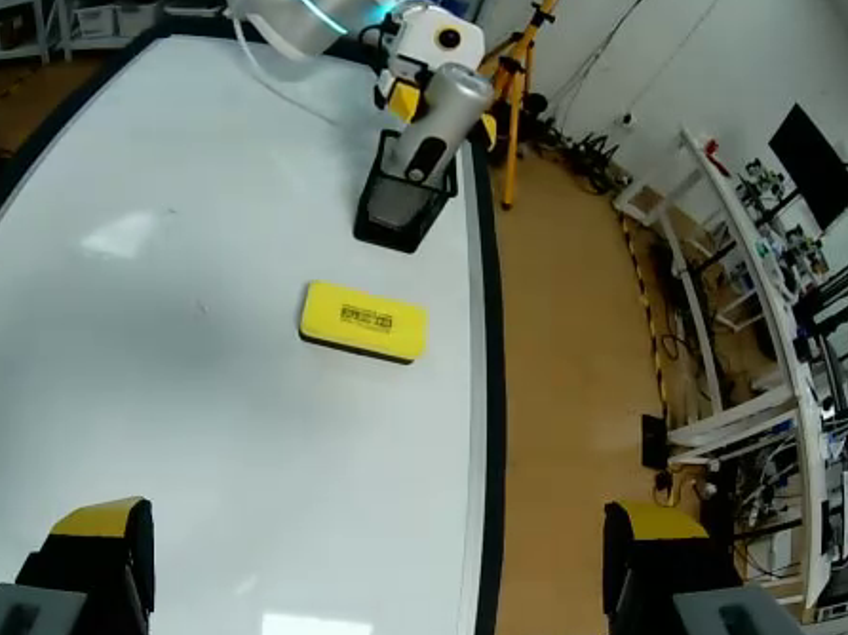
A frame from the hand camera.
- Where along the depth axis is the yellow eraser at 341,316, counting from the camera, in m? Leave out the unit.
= 0.342
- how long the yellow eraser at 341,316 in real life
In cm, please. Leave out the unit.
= 10.9
